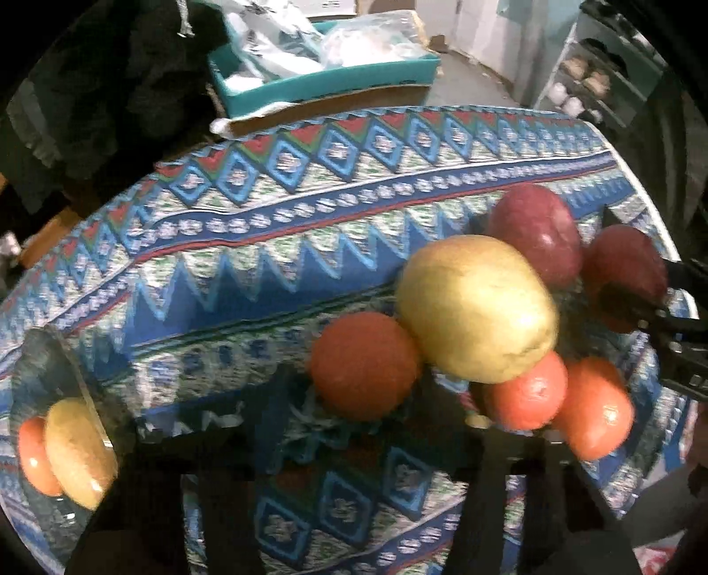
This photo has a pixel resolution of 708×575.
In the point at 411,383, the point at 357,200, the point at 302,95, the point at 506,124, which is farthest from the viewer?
the point at 302,95

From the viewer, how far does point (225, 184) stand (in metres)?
0.158

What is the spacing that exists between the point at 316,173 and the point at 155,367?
15.4 centimetres

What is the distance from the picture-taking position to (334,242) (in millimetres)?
159

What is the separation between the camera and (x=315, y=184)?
16.9cm

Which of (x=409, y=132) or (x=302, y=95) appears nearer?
(x=409, y=132)

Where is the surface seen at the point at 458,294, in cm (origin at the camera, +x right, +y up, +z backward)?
(3.7, 0.1, -8.9)

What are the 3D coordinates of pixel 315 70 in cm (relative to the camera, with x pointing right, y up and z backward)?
(-5.6, 35.0, -30.5)

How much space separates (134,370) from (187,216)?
0.301 ft

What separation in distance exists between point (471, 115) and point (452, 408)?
0.831 feet

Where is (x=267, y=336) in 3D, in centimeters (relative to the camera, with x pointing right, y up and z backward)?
(-4.2, -1.9, -13.0)

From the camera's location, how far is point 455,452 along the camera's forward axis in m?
0.065

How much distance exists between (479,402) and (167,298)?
0.178 meters

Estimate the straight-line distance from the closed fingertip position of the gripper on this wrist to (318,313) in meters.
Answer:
0.034

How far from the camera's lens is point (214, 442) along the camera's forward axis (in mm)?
65

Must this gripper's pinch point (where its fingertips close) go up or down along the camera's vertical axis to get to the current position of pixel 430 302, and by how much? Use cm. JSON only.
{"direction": "up", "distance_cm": 3.3}

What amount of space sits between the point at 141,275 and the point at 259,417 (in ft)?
0.354

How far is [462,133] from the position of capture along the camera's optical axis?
0.630ft

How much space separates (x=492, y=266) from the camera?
0.087 m

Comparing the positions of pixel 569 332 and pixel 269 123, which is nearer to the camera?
pixel 569 332

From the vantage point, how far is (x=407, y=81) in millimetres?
330

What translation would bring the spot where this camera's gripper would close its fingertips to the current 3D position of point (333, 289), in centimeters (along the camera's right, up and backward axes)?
(-1.0, 4.0, -1.8)

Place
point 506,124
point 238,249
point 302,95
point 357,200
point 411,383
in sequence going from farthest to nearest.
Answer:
point 302,95
point 506,124
point 357,200
point 238,249
point 411,383

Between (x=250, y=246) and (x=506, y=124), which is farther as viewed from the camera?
(x=506, y=124)

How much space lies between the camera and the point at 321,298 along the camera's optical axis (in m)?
0.146

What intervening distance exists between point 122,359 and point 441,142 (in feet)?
0.935

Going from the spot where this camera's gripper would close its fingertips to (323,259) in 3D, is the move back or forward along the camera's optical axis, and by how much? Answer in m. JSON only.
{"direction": "forward", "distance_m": 0.024}
